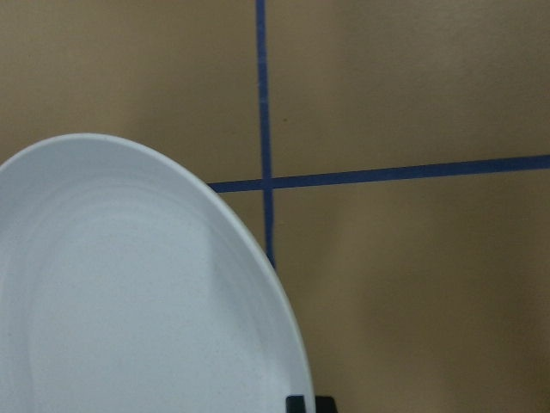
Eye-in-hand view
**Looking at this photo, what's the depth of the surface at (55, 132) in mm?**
It's roughly 465 mm from the lens.

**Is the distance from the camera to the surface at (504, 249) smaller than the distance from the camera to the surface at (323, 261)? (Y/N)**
Y

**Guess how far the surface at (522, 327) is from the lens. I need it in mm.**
Approximately 288 mm.

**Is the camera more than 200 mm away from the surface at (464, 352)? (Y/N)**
Y

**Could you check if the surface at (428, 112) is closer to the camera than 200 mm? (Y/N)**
N

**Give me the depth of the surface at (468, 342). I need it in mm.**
About 303 mm from the camera.

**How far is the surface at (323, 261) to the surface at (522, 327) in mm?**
It's about 155 mm.

